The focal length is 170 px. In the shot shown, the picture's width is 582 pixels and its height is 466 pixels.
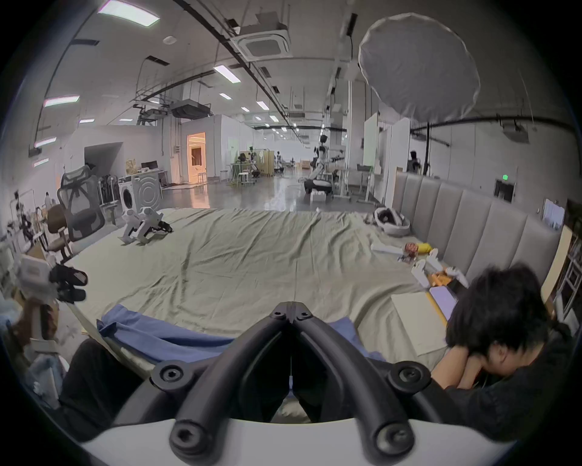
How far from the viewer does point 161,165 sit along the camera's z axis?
5888mm

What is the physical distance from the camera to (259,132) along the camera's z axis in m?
6.847

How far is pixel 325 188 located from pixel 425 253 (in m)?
3.634

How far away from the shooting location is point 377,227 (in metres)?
0.934

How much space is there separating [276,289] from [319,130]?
7948 mm

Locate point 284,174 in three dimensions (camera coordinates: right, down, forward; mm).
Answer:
(-284, -2512, 7096)

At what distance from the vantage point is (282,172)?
7.104m

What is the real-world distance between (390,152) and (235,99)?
6986mm

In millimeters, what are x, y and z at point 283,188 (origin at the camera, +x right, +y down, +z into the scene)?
(-242, -1381, 5191)

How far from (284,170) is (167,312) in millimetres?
7356

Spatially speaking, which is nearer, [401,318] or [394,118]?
[401,318]

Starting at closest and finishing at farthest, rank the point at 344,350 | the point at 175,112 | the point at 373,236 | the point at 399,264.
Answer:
1. the point at 344,350
2. the point at 399,264
3. the point at 373,236
4. the point at 175,112

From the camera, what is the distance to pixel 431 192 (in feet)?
2.170

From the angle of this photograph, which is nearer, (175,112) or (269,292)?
(269,292)

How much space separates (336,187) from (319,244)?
15.449 ft

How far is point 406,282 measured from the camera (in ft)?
1.616

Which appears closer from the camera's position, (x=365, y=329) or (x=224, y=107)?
(x=365, y=329)

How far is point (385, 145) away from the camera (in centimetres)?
318.4

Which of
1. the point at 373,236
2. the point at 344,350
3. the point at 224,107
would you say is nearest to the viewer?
the point at 344,350

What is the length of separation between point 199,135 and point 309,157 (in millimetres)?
5062

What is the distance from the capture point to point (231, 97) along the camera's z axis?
5.806 metres

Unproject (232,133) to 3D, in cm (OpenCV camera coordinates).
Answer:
(-267.0, -453.5, 666.7)

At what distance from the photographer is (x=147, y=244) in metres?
0.684
